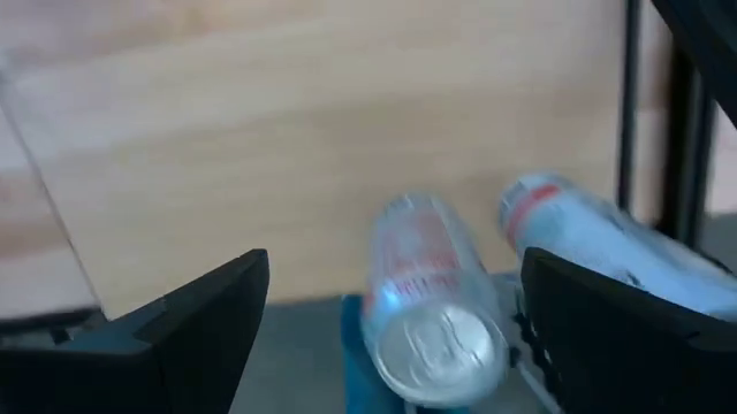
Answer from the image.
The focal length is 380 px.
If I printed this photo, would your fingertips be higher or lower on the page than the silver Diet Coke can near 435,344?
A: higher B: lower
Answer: A
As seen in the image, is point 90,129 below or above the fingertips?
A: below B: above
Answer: B
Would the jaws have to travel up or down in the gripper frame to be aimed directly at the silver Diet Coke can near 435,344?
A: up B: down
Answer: B
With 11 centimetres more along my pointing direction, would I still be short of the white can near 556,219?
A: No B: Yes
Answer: A
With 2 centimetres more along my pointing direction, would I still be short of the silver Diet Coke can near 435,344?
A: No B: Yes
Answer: B
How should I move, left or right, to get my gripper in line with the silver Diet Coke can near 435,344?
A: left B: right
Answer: B
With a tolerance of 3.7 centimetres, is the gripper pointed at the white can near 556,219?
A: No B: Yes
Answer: A
